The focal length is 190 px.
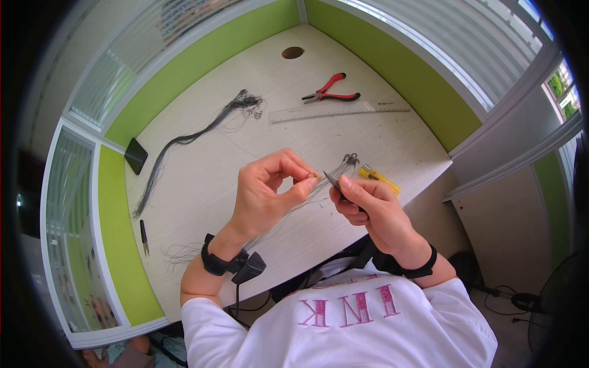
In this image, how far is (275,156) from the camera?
0.649ft

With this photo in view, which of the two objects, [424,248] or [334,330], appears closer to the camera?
[334,330]

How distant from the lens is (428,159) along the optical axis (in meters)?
0.315

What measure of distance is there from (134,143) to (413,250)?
2.608ft

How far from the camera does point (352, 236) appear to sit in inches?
12.14

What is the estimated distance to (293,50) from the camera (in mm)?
444

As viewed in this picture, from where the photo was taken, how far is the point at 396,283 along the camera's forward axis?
215mm

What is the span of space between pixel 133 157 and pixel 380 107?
28.66 inches

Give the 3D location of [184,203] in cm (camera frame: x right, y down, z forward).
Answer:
(-26.7, 5.1, 36.5)

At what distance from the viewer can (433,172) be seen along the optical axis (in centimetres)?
30.8

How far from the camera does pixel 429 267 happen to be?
8.41 inches

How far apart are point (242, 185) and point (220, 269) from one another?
0.141 metres

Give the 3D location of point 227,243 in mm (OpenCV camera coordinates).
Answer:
(-94, 77, 212)

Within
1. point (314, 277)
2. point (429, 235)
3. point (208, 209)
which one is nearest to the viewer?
point (208, 209)

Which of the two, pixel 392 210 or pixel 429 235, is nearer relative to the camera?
pixel 392 210

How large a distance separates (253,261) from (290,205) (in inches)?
5.27

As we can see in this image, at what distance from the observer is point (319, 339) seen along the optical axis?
15.5 cm

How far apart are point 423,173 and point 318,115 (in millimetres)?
242

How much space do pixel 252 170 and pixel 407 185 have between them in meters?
0.273

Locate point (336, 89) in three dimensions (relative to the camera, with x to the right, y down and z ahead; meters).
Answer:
(0.073, -0.200, 0.374)

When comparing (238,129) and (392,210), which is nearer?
(392,210)

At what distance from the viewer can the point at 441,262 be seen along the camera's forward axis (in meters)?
0.239

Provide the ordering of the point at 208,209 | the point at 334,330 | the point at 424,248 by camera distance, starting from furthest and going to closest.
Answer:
the point at 208,209, the point at 424,248, the point at 334,330
